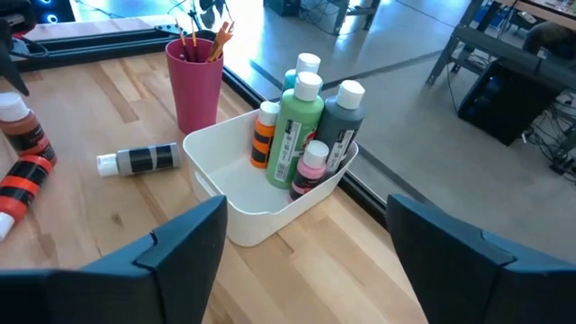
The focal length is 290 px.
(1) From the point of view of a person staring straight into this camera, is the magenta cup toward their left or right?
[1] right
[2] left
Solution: 1
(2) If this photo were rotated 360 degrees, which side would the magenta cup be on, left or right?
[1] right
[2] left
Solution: 2
